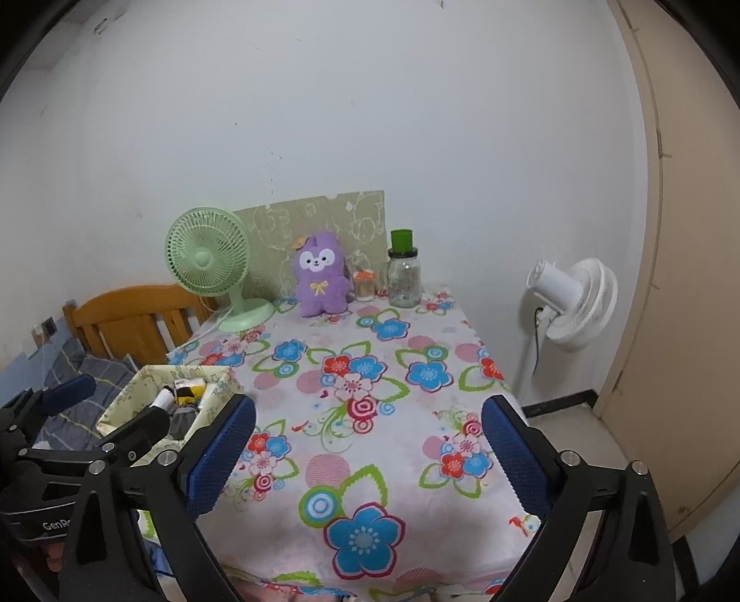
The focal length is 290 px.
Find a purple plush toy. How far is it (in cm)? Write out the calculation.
Location: (322, 289)
Opposite edges: (296, 276), (344, 271)
Size in pixels = √((344 - 296)² + (276 - 271)²) = 48 px
Actual size ≈ 12.6 cm
Depth = focal length × actual size / size in pixels = 290 × 12.6 / 48 = 76.1 cm
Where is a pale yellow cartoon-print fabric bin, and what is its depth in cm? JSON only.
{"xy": [150, 379], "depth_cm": 38.6}
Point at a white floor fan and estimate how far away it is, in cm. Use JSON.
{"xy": [579, 297], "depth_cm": 63.5}
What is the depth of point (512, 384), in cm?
103.4
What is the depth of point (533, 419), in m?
1.17
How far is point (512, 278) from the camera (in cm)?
83.0
